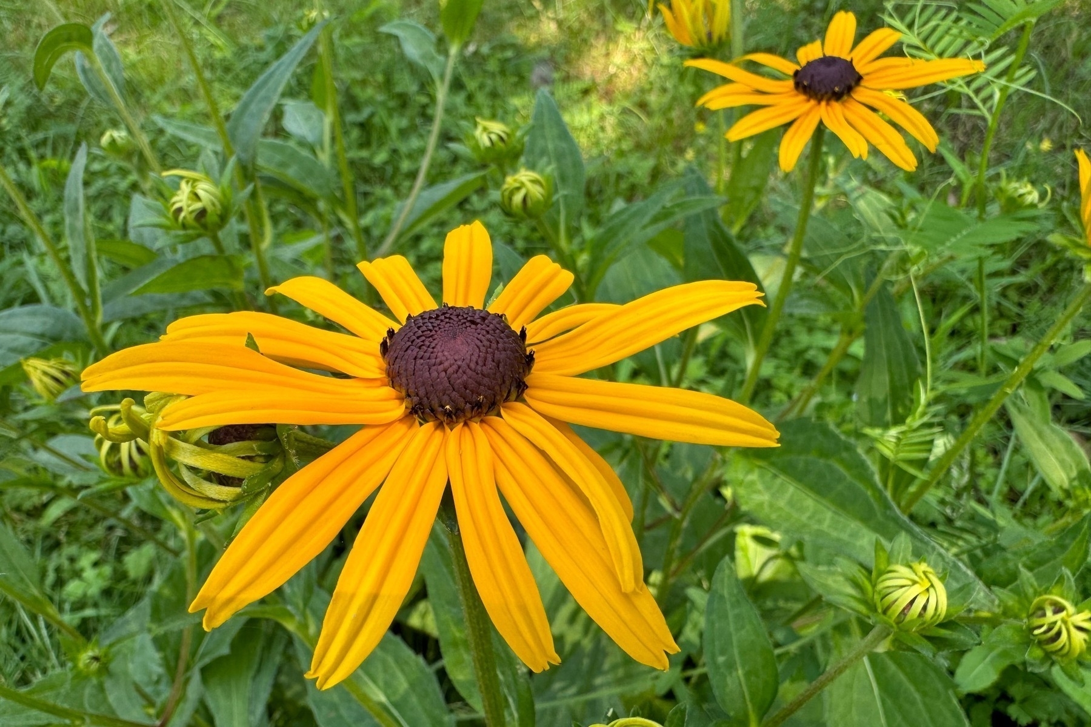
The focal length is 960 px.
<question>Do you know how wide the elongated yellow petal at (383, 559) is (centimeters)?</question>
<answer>0.9 centimeters</answer>
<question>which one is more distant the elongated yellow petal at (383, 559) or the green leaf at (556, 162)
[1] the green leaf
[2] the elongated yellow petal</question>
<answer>1</answer>
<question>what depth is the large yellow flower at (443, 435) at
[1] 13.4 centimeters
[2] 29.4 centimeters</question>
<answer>1</answer>
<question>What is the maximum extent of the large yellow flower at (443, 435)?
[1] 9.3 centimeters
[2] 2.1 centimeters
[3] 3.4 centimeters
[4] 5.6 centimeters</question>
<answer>1</answer>
